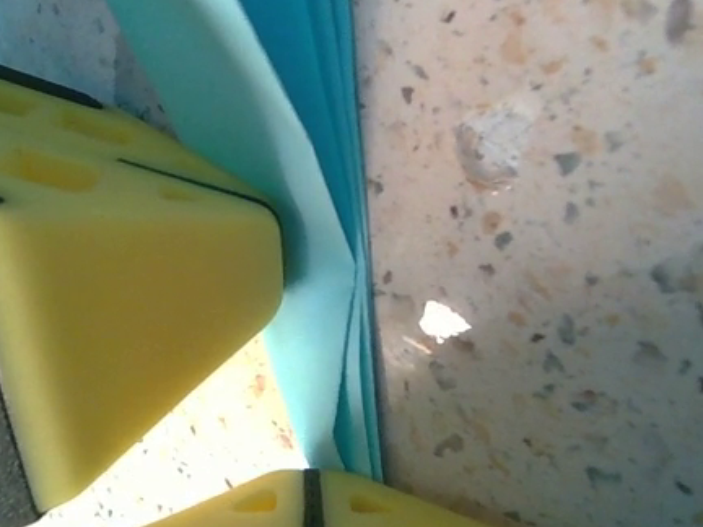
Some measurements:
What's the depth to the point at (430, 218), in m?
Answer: That's 0.074 meters.
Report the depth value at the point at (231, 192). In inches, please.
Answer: That's 3.2 inches.
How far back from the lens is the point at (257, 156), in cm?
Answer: Depth: 8.3 centimeters.
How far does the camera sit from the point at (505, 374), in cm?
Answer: 7.3 centimeters from the camera.
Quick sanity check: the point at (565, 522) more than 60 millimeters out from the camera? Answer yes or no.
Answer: yes
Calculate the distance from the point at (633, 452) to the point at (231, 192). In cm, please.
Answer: Just about 5.5 centimeters.
